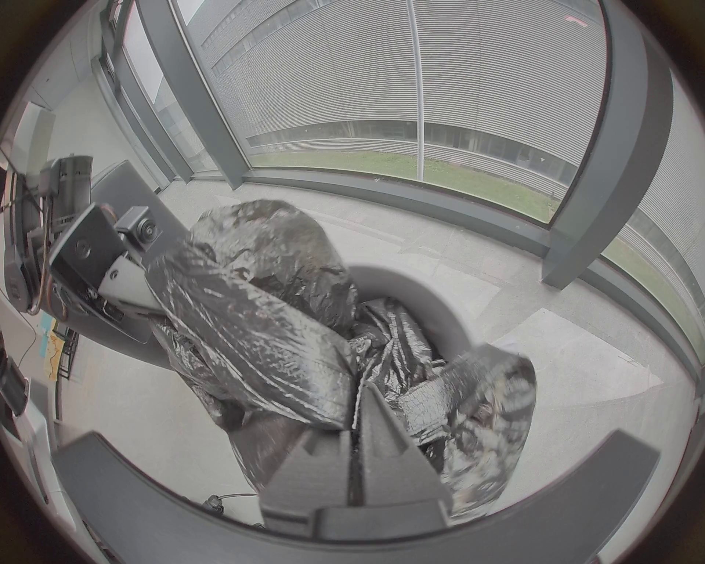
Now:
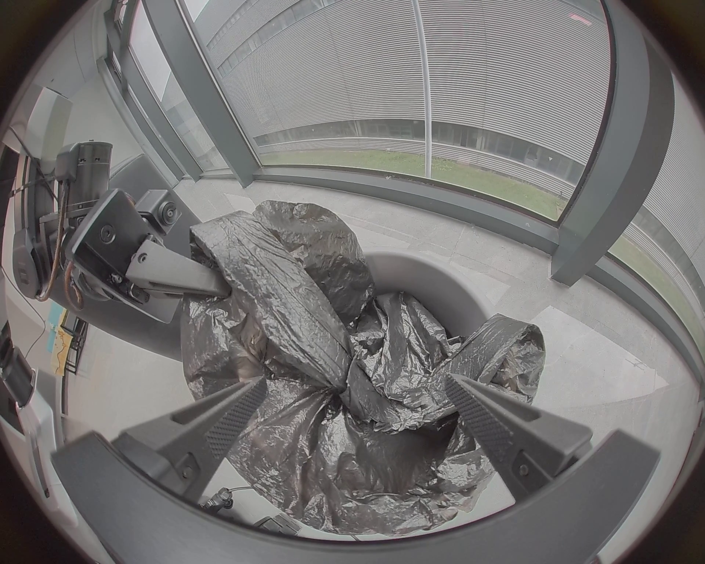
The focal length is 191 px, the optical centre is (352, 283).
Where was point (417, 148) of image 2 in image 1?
[409, 149]
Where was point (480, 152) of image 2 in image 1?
[473, 153]
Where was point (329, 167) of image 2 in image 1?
[319, 169]
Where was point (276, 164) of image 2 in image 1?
[266, 166]
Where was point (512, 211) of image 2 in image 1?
[503, 214]
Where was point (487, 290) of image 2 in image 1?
[477, 294]
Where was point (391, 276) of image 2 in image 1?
[376, 286]
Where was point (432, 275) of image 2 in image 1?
[417, 286]
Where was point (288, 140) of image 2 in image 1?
[278, 142]
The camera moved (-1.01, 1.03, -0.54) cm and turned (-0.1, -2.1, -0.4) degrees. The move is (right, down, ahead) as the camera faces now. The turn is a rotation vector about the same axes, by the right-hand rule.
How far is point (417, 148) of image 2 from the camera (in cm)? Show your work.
In image 1: (409, 149)
Lens distortion: too large to triangulate
Estimated depth ≈ 44.6 cm
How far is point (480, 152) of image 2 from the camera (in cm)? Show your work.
In image 1: (473, 153)
Lens distortion: too large to triangulate
Estimated depth ≈ 35.0 cm
